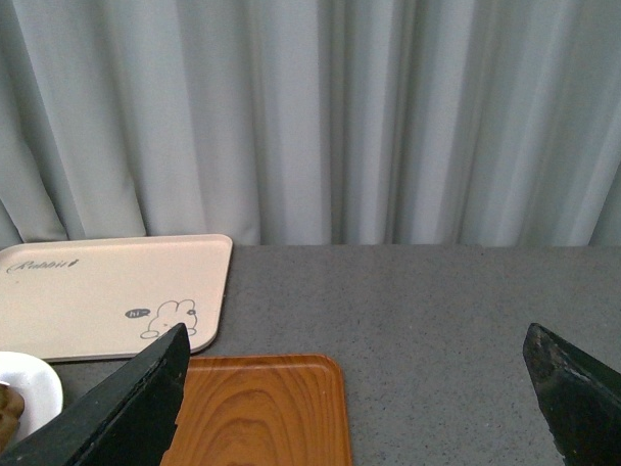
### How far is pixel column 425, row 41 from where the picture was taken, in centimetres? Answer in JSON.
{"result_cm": 57.6}

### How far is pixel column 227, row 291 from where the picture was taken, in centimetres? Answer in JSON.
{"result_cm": 58.1}

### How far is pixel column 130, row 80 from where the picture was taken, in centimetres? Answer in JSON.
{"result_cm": 57.2}

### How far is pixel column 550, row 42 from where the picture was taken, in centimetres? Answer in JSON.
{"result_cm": 54.4}

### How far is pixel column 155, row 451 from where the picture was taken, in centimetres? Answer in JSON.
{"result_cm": 8.3}

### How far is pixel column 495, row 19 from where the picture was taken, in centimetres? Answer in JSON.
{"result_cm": 55.9}

